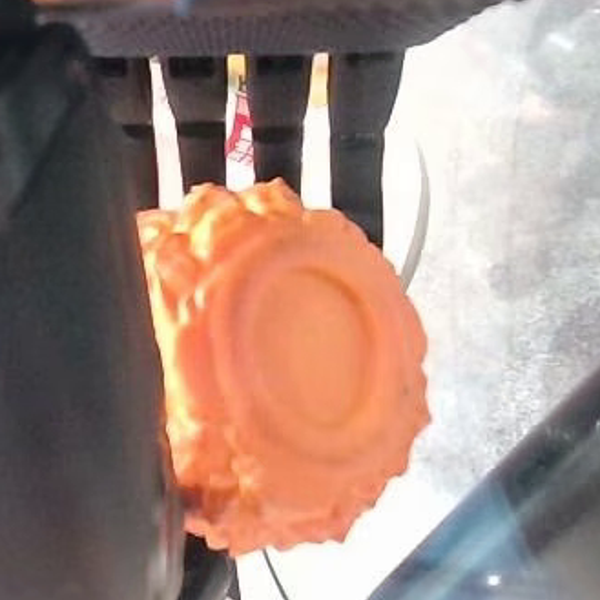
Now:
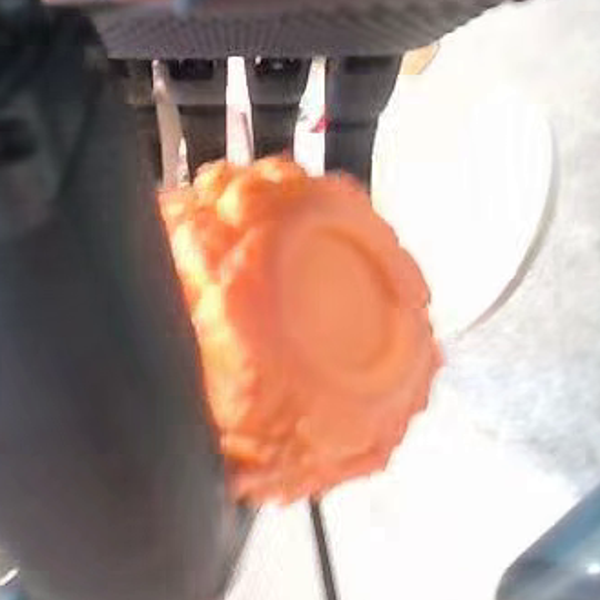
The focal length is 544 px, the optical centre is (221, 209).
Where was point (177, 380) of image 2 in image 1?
on the gripper
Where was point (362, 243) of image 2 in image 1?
moved
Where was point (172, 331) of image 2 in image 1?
on the gripper
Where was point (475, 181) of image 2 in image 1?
hidden
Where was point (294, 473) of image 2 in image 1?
moved
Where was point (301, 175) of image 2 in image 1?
moved
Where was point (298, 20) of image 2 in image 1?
on the gripper
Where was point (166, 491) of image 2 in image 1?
moved
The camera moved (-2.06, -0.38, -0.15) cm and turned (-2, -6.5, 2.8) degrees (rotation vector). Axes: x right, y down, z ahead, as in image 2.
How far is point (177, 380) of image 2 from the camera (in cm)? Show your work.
Match in image 1: it moves with the camera, so can't triangulate
Estimated depth ≈ 6.4 cm
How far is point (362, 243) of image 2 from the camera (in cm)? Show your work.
Match in image 1: it moved, so can't triangulate
Estimated depth ≈ 12.8 cm
